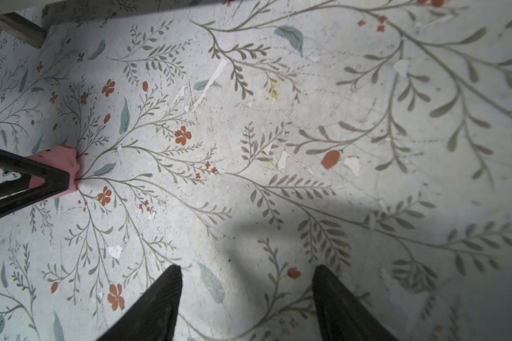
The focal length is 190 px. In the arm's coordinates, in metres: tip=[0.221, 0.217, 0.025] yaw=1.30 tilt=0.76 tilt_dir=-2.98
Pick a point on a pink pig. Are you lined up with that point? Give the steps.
Pink pig: pixel (59, 157)
Where the gripper would land, going straight down: (256, 266)
Error right in the picture: about -0.169 m
Error up in the picture: about 0.071 m
Picture right, in the arm's axes = (cos(yaw), sin(yaw)) = (cos(1.30), sin(1.30)) = (0.267, 0.964)
Picture up, in the arm's axes = (-sin(yaw), cos(yaw)) = (-0.964, 0.267)
Move = error right * picture right + error up * picture up = -0.169 * (0.267, 0.964) + 0.071 * (-0.964, 0.267) = (-0.114, -0.144) m
New position = tip + move = (0.221, 0.217) + (-0.114, -0.144) = (0.107, 0.073) m
Length of the move = sqrt((-0.114)^2 + (-0.144)^2) = 0.184 m
Lined up (within 0.02 m)? 0.184 >= 0.02, so no
